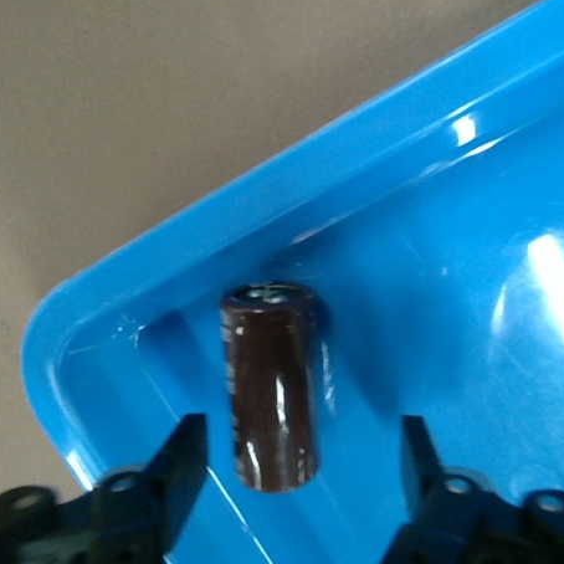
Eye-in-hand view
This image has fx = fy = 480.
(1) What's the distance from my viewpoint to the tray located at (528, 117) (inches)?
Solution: Depth: 5.4 in.
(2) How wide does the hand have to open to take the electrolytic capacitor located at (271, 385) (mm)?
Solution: My estimate is 23 mm.
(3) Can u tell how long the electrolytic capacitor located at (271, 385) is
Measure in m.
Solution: About 0.063 m, I think.
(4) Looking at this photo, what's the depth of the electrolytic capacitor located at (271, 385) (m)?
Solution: That's 0.138 m.
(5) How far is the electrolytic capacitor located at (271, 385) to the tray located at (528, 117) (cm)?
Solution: It's about 10.6 cm.
